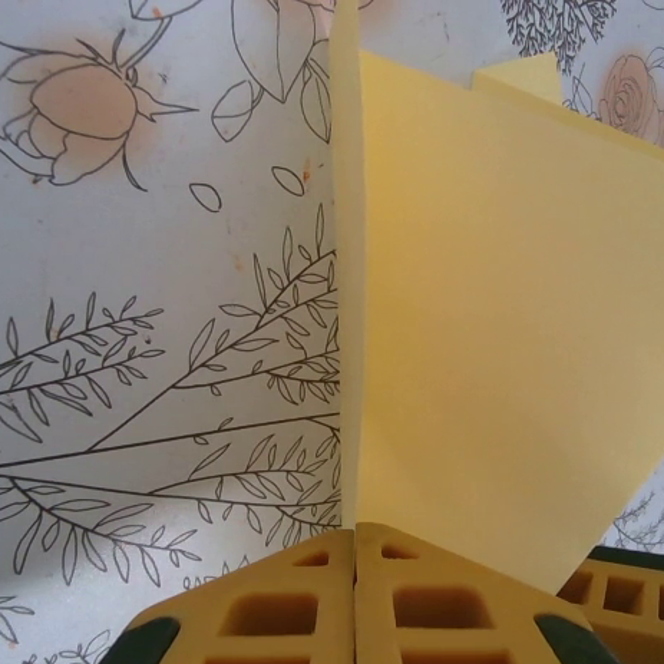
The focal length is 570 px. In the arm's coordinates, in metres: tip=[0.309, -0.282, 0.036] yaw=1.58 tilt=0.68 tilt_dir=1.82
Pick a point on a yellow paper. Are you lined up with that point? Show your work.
Yellow paper: pixel (561, 280)
Going straight down, the gripper lands at: (273, 489)
Gap right in the picture ≈ 0.051 m
Gap up in the picture ≈ 0.040 m
Picture right, in the arm's axes = (cos(yaw), sin(yaw)) = (cos(1.58), sin(1.58)) = (-0.009, 1.000)
Picture up, in the arm's axes = (-sin(yaw), cos(yaw)) = (-1.000, -0.009)
Move = gap right · picture right + gap up · picture up = 0.051 · (-0.009, 1.000) + 0.040 · (-1.000, -0.009) = (-0.040, 0.051) m
Goal = tip + move = (0.309, -0.282) + (-0.040, 0.051) = (0.269, -0.231) m
Distance to move = √((-0.040)² + 0.051²) = 0.065 m
Lined up (within 0.02 m)? 0.065 ≥ 0.02, so no
